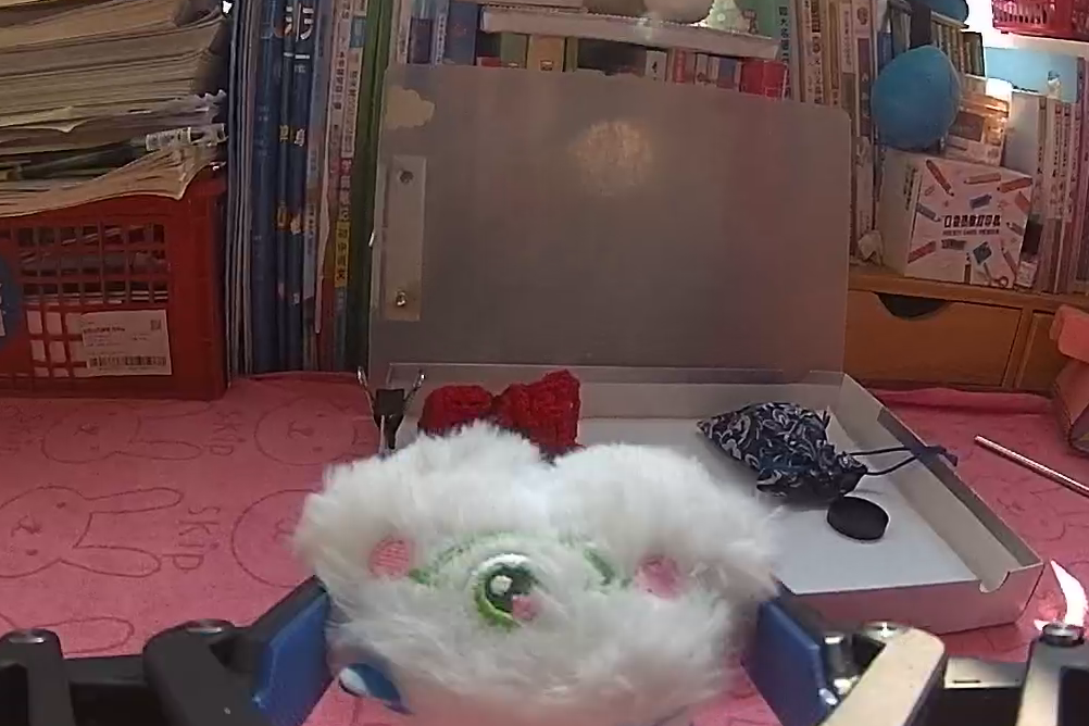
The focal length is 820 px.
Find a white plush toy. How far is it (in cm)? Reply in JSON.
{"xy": [550, 618], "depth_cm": 11.8}
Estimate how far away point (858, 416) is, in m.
0.494
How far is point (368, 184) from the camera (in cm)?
49.2
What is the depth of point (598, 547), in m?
0.128
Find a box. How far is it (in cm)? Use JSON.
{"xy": [949, 216], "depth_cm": 56.0}
